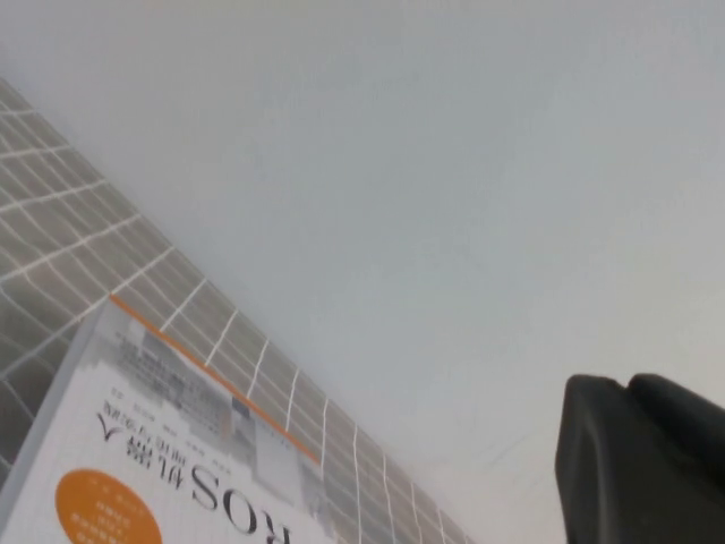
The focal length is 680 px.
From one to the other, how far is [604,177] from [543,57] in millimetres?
136

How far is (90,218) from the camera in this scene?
0.631 m

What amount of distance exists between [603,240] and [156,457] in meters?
0.548

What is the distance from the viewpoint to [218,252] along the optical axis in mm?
762

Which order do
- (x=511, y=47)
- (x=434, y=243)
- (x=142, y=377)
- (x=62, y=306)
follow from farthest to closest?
(x=434, y=243)
(x=511, y=47)
(x=62, y=306)
(x=142, y=377)

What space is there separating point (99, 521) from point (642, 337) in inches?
25.44

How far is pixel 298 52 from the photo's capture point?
697mm

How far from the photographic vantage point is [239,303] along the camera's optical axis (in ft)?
2.529

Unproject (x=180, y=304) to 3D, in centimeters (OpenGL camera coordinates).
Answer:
(-16.5, -2.2, -64.9)

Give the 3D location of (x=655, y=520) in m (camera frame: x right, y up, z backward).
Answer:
(0.030, -0.024, -0.070)

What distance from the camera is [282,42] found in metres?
0.696

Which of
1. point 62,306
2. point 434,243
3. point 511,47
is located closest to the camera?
point 62,306

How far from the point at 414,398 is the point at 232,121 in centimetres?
37.1

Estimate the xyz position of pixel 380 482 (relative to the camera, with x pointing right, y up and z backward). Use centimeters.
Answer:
(2.6, -21.1, -72.4)

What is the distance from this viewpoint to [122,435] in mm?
322

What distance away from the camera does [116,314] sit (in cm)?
40.7

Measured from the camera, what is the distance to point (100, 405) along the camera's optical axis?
32.6cm

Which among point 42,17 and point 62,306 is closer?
point 62,306

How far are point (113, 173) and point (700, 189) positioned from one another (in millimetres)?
612

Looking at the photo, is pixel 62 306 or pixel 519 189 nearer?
pixel 62 306

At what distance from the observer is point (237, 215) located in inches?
29.53

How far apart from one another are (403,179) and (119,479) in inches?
19.41

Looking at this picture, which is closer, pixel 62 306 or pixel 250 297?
pixel 62 306
